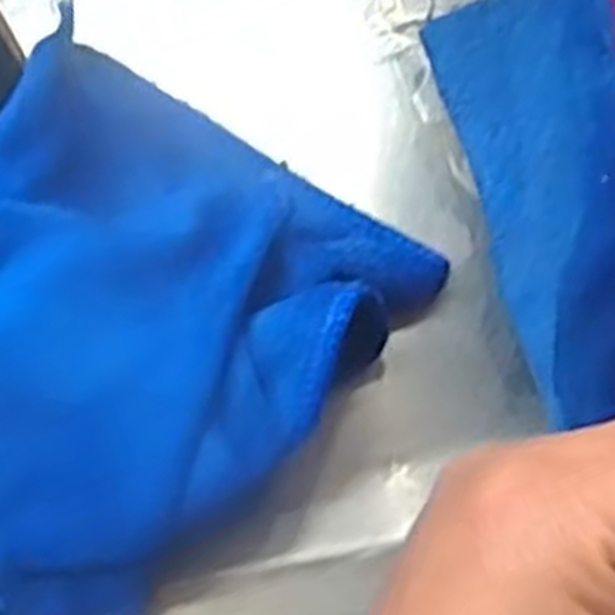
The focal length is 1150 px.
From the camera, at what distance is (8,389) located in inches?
10.83

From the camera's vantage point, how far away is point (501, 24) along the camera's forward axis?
30.5 centimetres

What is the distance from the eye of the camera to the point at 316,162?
0.326 meters

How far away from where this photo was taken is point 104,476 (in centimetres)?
27.8

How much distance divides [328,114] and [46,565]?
0.142m

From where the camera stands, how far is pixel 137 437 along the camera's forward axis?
10.85 inches

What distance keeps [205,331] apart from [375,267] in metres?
0.049

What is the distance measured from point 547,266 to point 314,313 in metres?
0.060

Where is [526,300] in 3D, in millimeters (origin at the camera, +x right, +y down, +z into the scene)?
(55, -2, 287)

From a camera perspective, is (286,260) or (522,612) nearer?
(522,612)

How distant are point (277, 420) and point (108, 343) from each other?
0.044m

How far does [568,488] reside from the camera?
0.568 ft

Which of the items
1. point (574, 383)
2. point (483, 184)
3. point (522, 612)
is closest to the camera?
point (522, 612)

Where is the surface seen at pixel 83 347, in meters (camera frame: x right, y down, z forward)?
(-0.052, 0.009, 0.273)

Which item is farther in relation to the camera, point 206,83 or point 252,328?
point 206,83

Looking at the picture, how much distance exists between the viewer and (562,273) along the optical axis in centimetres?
28.1

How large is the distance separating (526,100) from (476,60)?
0.019m

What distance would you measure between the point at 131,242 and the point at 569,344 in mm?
109

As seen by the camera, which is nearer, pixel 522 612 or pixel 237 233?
pixel 522 612

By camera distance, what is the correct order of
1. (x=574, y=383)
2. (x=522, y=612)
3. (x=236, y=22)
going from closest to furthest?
(x=522, y=612)
(x=574, y=383)
(x=236, y=22)

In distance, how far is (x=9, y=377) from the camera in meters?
0.274

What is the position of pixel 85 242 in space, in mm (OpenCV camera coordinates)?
(-53, -16, 279)

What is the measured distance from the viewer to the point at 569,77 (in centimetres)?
29.5
